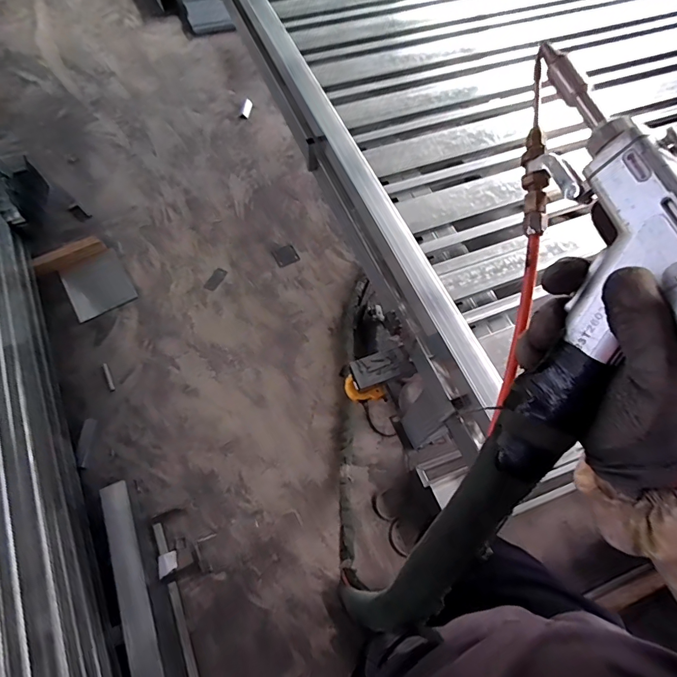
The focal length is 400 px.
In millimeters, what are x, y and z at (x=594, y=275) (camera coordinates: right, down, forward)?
(152, -38, 238)

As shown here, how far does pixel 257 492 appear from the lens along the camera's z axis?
1361 millimetres

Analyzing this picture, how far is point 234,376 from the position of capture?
1.565m

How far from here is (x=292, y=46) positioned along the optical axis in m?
1.012

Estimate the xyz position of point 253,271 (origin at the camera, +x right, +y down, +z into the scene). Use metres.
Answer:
(-0.378, -0.297, 1.780)

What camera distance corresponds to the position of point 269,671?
116.3cm

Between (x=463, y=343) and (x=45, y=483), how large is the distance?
1.188m

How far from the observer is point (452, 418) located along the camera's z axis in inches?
28.13

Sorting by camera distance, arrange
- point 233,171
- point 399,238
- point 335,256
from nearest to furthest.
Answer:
point 399,238
point 335,256
point 233,171

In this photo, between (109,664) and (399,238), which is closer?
(399,238)

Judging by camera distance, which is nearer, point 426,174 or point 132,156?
point 426,174

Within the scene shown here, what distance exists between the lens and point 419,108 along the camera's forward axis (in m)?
0.956

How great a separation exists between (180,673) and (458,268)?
133.3 centimetres

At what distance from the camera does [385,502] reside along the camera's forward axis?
137.7cm

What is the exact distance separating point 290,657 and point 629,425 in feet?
4.393

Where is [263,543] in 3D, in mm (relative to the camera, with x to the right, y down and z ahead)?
(-239, 659, 1288)

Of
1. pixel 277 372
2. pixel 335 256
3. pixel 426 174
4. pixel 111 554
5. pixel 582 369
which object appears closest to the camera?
pixel 582 369

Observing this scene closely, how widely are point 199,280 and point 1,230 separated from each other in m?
0.737

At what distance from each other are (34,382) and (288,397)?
0.824m

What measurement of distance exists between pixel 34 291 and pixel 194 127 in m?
1.234

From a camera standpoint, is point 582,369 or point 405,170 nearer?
point 582,369

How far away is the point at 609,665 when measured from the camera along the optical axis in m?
0.304

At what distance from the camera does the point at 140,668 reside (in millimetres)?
1097
